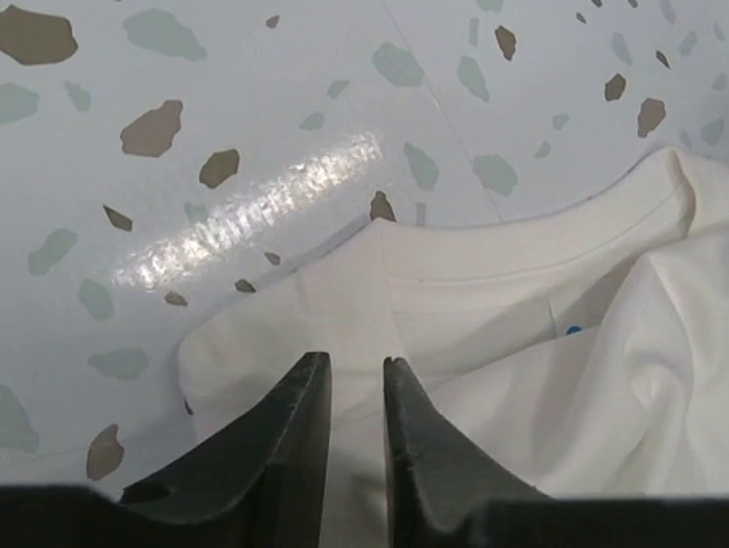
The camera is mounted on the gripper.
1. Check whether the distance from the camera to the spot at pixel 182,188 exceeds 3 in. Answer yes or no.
yes
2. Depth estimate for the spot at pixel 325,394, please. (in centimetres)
approx. 13 cm
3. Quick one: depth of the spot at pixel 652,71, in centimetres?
approx. 25 cm
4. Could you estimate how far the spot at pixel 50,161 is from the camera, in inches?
approx. 7 in
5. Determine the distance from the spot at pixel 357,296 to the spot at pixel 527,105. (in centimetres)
approx. 10 cm
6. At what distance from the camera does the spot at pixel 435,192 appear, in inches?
approx. 8 in
